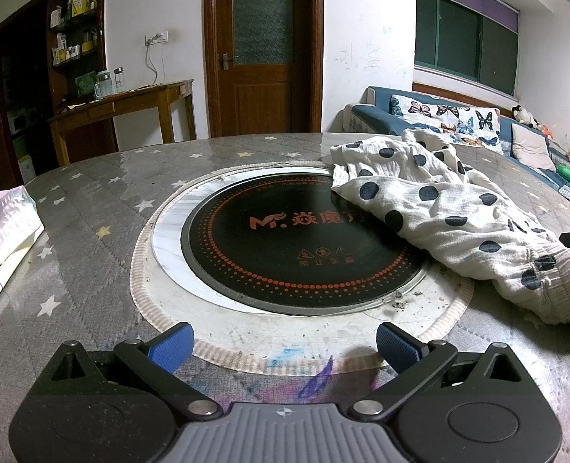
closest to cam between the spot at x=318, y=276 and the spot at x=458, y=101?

spot at x=318, y=276

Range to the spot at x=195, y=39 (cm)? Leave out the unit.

166.0

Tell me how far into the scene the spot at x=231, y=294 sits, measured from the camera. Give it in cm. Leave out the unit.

18.6

